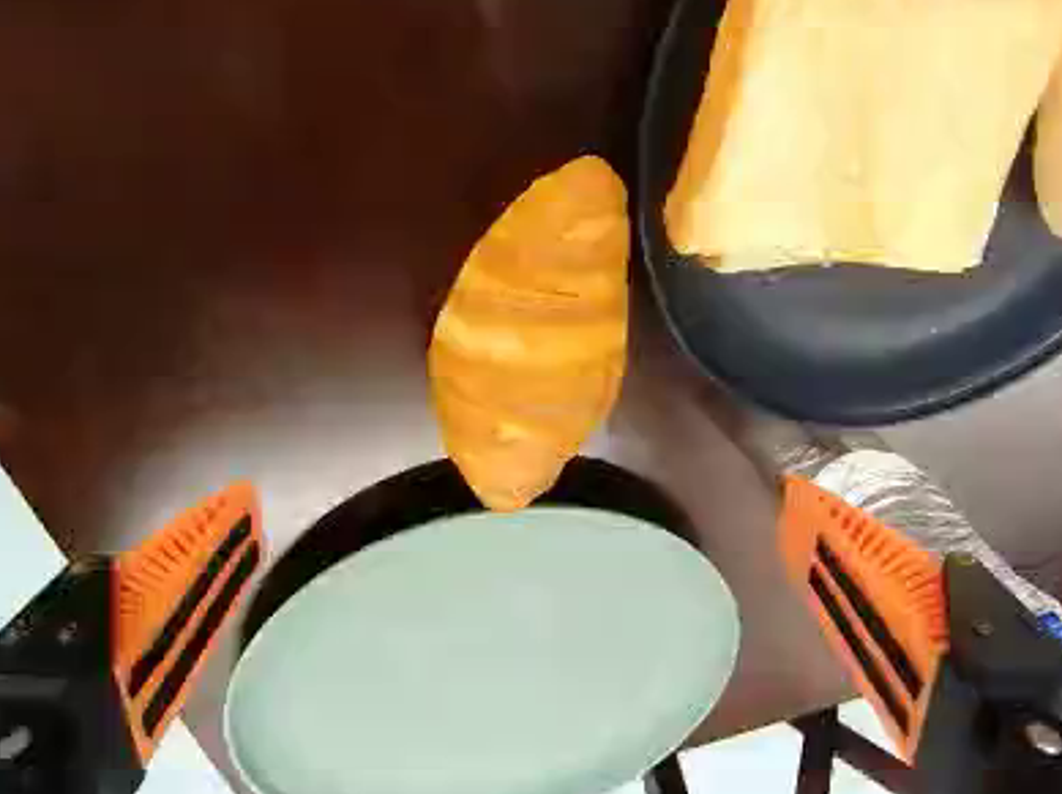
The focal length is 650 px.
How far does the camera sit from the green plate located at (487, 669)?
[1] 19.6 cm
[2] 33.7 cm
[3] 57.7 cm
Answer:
2
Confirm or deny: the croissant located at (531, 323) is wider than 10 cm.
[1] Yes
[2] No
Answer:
2
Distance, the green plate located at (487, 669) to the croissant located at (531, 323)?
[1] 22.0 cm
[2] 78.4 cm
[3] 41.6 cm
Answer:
1
